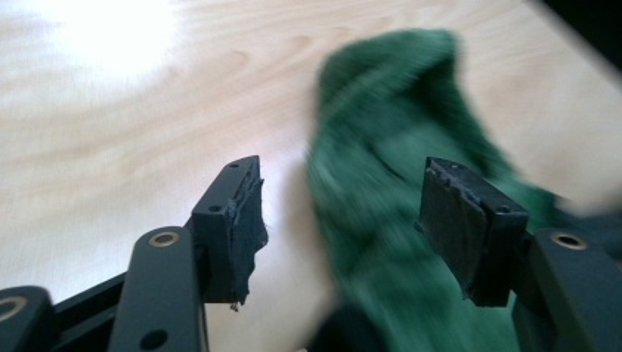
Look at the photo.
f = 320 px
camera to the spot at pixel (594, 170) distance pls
The camera is separated from the spot at pixel (594, 170) by 25.2 cm.
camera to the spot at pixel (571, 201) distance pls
The camera is separated from the spot at pixel (571, 201) by 22.4 cm.
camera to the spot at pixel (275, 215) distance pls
The camera is separated from the spot at pixel (275, 215) by 14.8 cm.
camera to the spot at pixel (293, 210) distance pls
The camera is separated from the spot at pixel (293, 210) by 15.1 cm.
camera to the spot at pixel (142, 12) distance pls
The camera is separated from the spot at pixel (142, 12) by 17.8 cm.
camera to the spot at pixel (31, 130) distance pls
The camera is separated from the spot at pixel (31, 130) by 12.9 cm.
